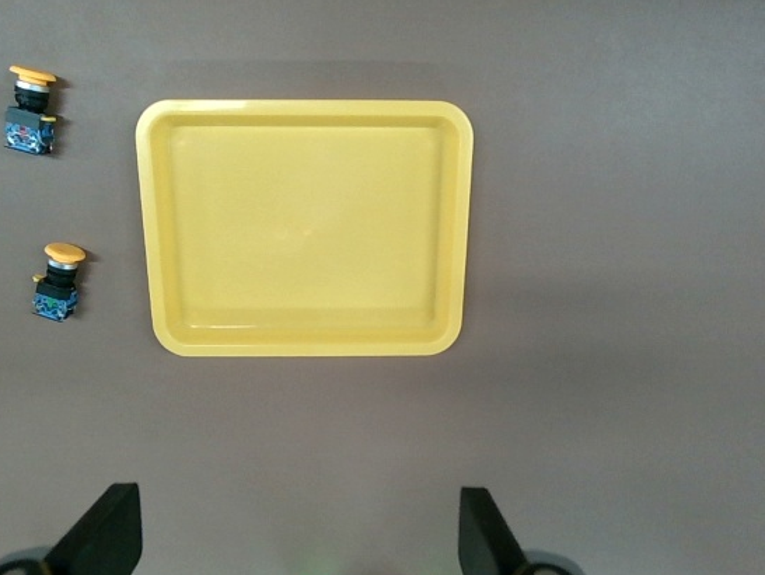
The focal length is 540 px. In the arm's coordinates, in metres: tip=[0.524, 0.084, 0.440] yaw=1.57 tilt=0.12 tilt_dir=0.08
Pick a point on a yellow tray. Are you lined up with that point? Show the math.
Yellow tray: at (306, 222)
Going straight down, the gripper lands at: (324, 260)
Offset right in the picture ≈ -0.019 m
Offset up in the picture ≈ 0.042 m
Picture right, in the arm's axes = (cos(yaw), sin(yaw)) = (cos(1.57), sin(1.57)) = (0.001, 1.000)
Picture up, in the arm's axes = (-sin(yaw), cos(yaw)) = (-1.000, 0.001)
Move = offset right * picture right + offset up * picture up = -0.019 * (0.001, 1.000) + 0.042 * (-1.000, 0.001) = (-0.042, -0.019) m
Target = tip + move = (0.524, 0.084) + (-0.042, -0.019) = (0.482, 0.065) m
Length of the move = sqrt((-0.042)^2 + (-0.019)^2) = 0.046 m
Lined up (within 0.02 m)? 0.046 >= 0.02, so no
